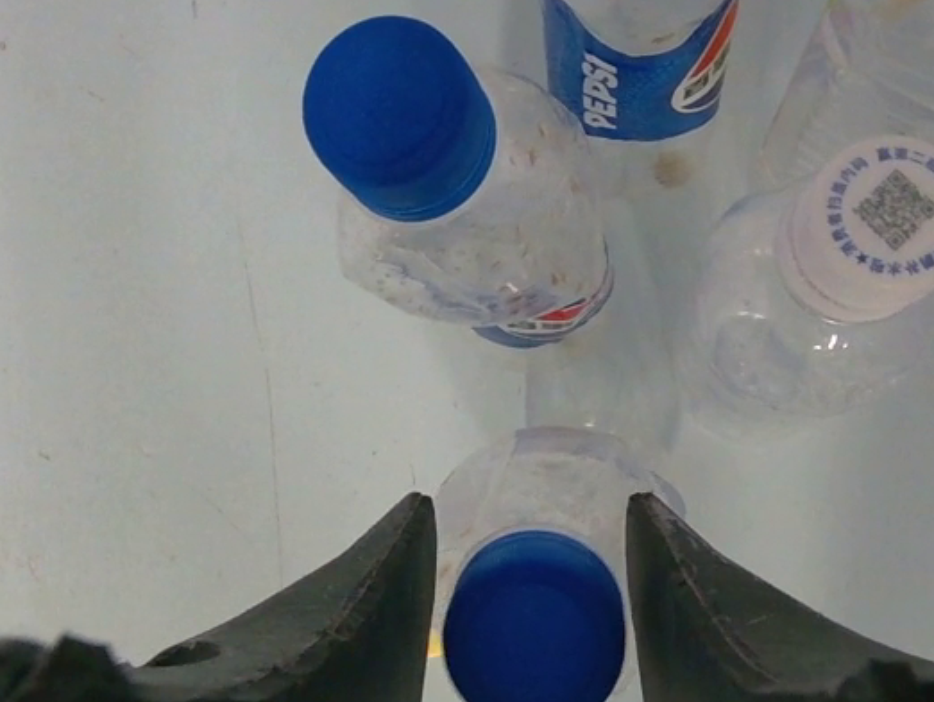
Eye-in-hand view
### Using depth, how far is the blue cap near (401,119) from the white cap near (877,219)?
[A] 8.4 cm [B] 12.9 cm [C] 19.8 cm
[A] 8.4 cm

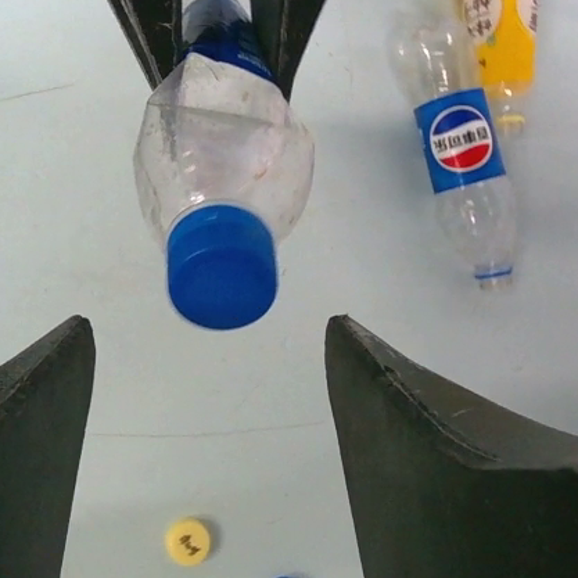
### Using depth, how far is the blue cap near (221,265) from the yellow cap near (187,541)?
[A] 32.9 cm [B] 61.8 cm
[A] 32.9 cm

